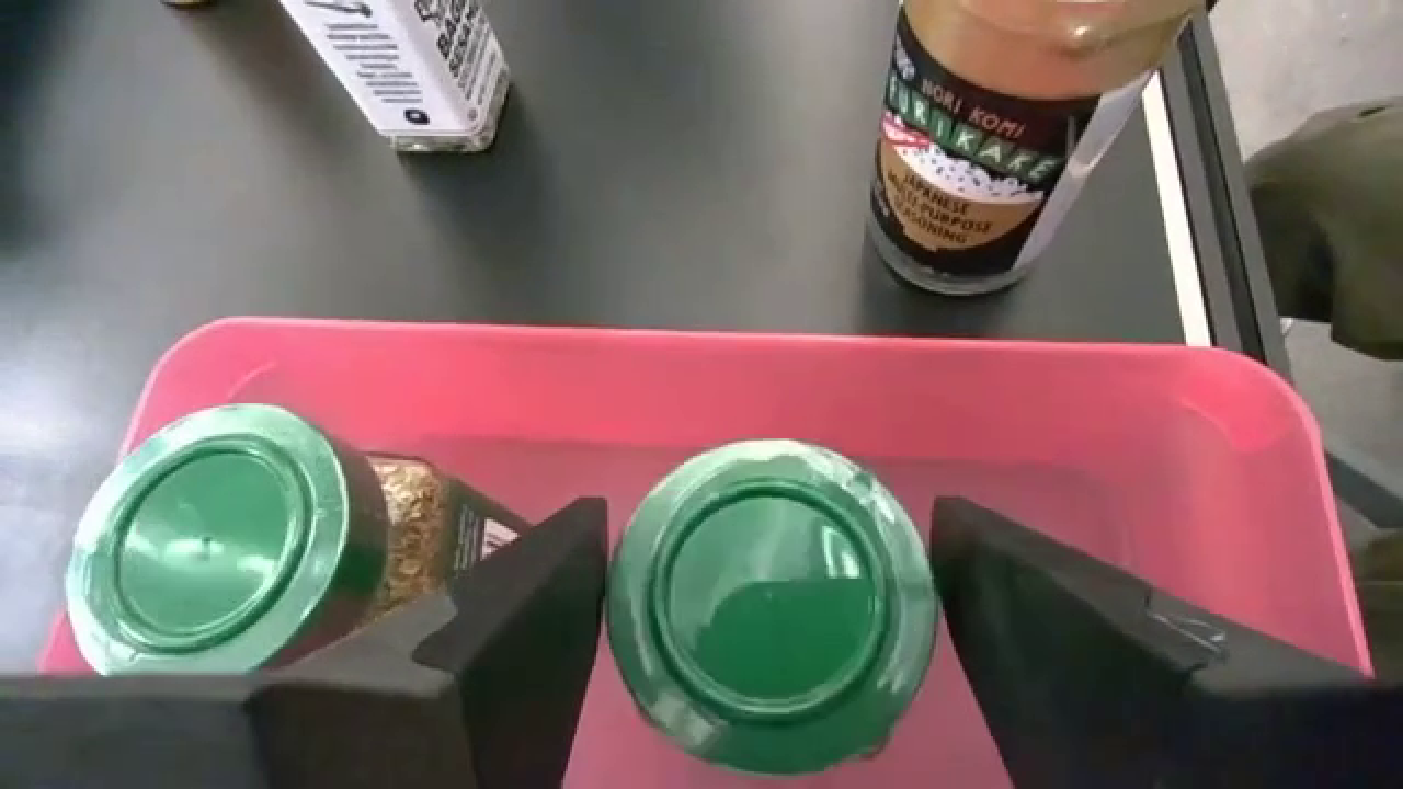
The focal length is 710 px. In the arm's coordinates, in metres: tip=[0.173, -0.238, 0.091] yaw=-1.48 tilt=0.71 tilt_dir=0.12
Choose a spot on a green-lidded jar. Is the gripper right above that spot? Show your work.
Green-lidded jar: at (772, 597)
Where the gripper would land: (773, 525)
Gap right in the picture: about -0.001 m
Gap up in the picture: about -0.013 m
Picture right, in the arm's axes = (cos(yaw), sin(yaw)) = (cos(-1.48), sin(-1.48)) = (0.091, -0.996)
Picture up, in the arm's axes = (-sin(yaw), cos(yaw)) = (0.996, 0.091)
Move = gap right * picture right + gap up * picture up = -0.001 * (0.091, -0.996) + (-0.013) * (0.996, 0.091) = (-0.013, 0.000) m
New position = tip + move = (0.173, -0.238) + (-0.013, 0.000) = (0.160, -0.238) m
Distance to move = sqrt((-0.013)^2 + 0.000^2) = 0.013 m
Lined up (within 0.02 m)? 0.013 < 0.02, so yes
